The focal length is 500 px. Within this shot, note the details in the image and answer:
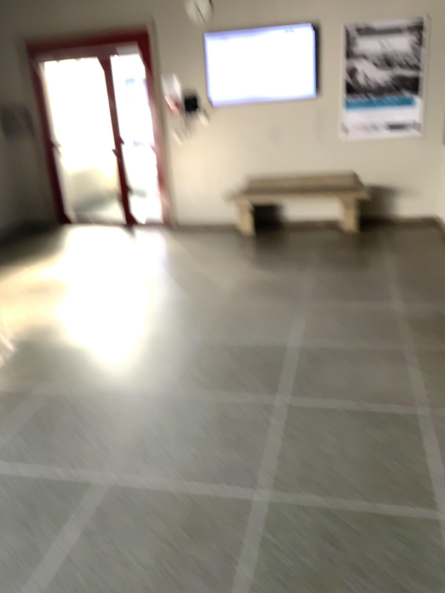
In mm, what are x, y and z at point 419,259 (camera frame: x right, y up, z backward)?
(1854, 334, -4727)

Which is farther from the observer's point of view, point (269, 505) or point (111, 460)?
point (111, 460)

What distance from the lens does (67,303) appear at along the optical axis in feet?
14.1

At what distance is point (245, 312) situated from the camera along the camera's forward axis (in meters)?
3.80

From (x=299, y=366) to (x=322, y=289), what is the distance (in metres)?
1.33

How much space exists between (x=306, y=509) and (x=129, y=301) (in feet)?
8.82

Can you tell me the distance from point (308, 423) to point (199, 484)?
0.63 m

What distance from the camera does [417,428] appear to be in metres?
2.32

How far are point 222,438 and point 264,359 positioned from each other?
0.81 m

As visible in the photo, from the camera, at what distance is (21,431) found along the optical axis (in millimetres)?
2568

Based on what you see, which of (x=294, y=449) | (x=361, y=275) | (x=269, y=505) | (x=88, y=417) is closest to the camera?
(x=269, y=505)

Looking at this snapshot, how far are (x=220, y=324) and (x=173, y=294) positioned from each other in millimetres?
814

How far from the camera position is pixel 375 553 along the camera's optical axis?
1710 mm

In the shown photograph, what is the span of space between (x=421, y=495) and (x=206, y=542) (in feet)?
2.79

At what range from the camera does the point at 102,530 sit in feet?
6.21

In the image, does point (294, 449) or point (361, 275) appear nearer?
point (294, 449)

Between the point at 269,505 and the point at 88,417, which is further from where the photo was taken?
the point at 88,417

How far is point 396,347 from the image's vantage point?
10.1 feet

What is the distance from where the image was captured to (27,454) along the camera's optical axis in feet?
7.80

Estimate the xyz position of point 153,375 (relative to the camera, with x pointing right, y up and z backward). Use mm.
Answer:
(-423, -484, -3002)

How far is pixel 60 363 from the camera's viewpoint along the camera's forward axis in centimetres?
325

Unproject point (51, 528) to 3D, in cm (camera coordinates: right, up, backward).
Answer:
(-66, -90, -193)

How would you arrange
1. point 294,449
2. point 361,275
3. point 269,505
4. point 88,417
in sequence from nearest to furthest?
point 269,505
point 294,449
point 88,417
point 361,275
